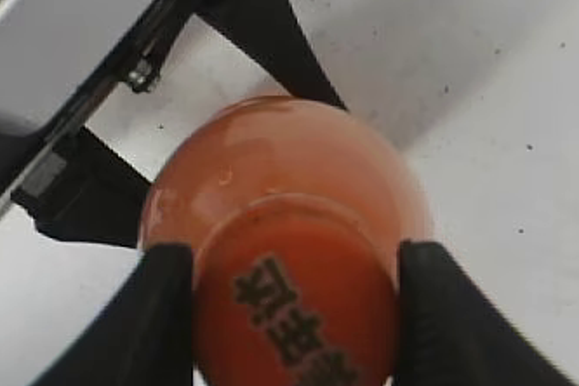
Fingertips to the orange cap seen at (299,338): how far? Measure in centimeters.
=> 0.9
